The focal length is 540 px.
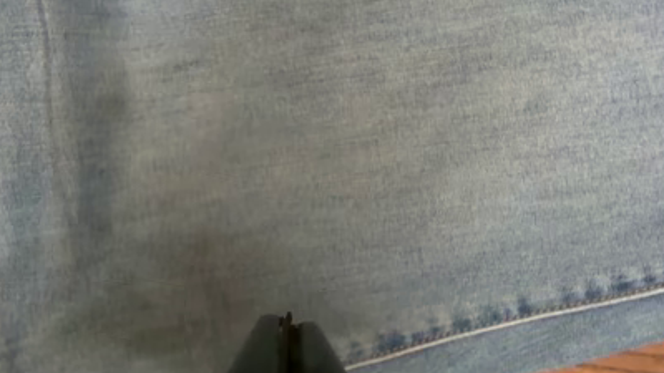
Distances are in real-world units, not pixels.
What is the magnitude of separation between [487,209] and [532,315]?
47 millimetres

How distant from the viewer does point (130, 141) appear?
0.214m

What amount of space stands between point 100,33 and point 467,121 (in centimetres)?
15.0

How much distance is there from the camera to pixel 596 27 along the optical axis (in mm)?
209

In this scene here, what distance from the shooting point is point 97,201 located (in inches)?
8.56

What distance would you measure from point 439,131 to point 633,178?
7.7 cm

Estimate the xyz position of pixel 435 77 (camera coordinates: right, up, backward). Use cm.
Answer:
(4.0, 4.3, -21.1)

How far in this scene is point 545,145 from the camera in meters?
0.215

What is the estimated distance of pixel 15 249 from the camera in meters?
0.220

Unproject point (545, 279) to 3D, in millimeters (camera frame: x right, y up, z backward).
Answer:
(84, -37, -222)

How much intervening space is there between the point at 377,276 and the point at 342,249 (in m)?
0.018

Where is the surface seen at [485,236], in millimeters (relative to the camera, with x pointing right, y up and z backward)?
(60, -19, -220)

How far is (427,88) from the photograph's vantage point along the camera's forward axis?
8.34 inches

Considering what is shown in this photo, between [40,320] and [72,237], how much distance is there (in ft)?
0.129

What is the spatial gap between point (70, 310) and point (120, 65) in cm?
10.6

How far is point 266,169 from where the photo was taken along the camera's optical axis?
0.216 metres

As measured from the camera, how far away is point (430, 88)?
0.695 feet

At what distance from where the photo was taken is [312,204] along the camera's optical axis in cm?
21.8
